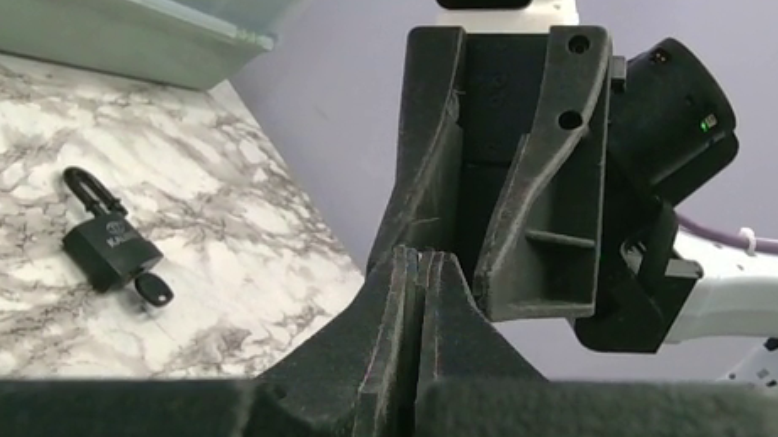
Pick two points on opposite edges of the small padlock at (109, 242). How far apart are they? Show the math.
Actual span ≈ 4.6 cm
Opposite edges: (80, 266), (131, 224)
Span in pixels = sqrt((131 - 80)^2 + (266 - 224)^2) = 66 px
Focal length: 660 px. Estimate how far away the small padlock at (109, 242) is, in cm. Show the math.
Distance = focal length * actual span / span in pixels = 660 * 4.6 / 66 = 46.0 cm
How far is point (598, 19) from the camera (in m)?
0.826
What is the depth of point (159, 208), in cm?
58.4
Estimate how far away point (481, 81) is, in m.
0.250
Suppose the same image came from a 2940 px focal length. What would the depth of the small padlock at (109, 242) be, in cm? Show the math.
Distance = focal length * actual span / span in pixels = 2940 * 4.6 / 66 = 204.9 cm
